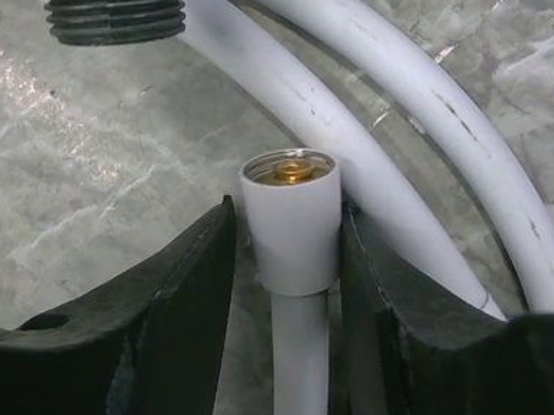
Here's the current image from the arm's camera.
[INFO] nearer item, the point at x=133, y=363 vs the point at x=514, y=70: The point at x=133, y=363.
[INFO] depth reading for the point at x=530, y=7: 14.7 centimetres.
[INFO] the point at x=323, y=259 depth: 13.5 centimetres.
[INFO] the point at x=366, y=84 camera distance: 15.0 centimetres.
